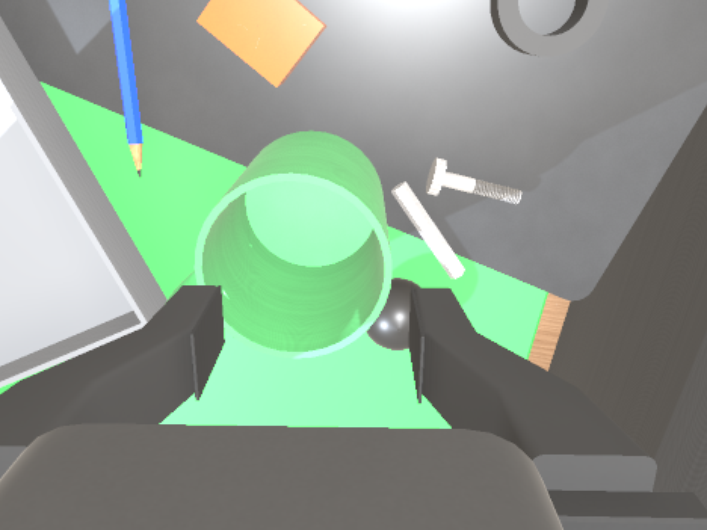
How much distance separates the camera from the mug near (298, 248)? Answer in mm. -> Roughly 351 mm
How much distance separates the camera from the ball near (395, 317)? Answer in mm. -> Roughly 328 mm
How much distance separates the camera from the bolt near (467, 184)? Answer in mm. -> Roughly 328 mm
